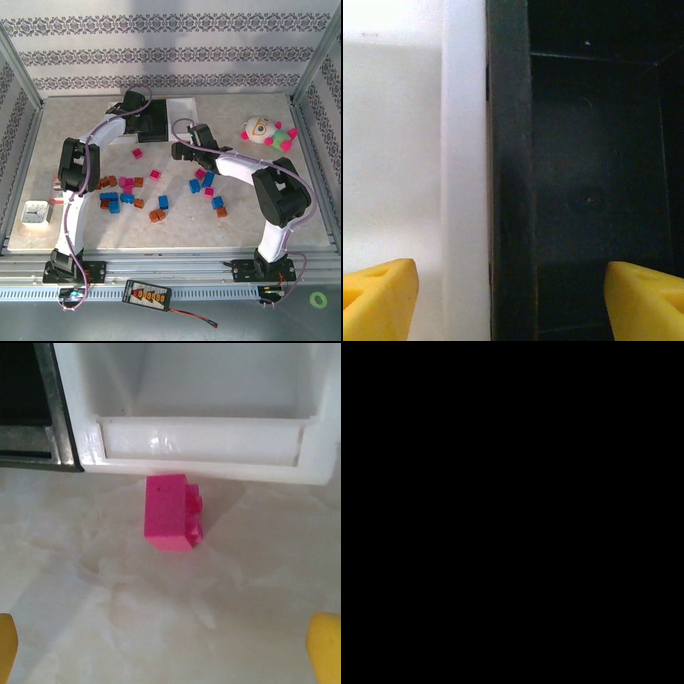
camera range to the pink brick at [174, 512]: 14.3 cm.
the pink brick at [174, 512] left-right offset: Right by 0.6 cm.
